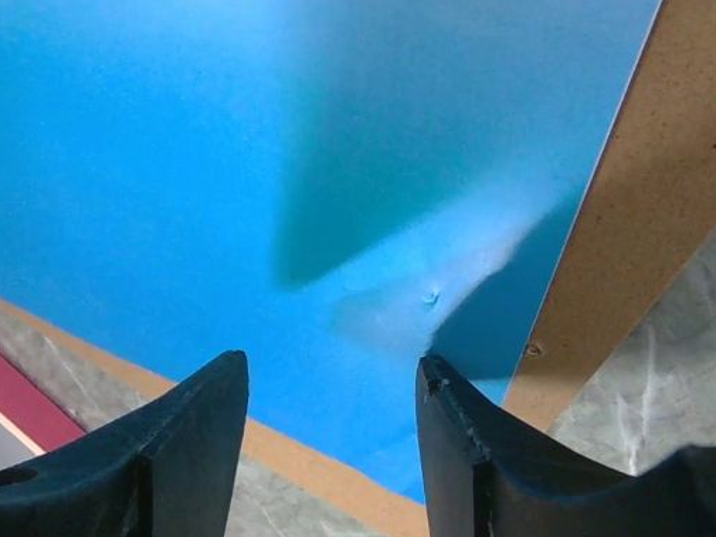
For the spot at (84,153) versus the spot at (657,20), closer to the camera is the spot at (657,20).
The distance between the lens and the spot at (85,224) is 18.4 cm.
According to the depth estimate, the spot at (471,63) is 10.4 cm from the camera.
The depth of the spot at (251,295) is 16.8 cm.
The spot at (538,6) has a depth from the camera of 9.5 cm.
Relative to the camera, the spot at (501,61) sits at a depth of 10.2 cm.
